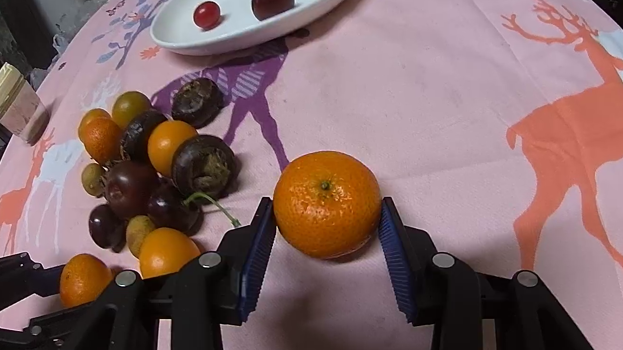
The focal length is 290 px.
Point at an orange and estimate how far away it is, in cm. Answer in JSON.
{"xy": [327, 201], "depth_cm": 10.3}
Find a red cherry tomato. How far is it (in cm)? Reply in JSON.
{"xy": [208, 12], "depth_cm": 27.1}
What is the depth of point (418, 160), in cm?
14.8
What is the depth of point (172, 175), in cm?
14.6
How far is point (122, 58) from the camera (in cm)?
32.4
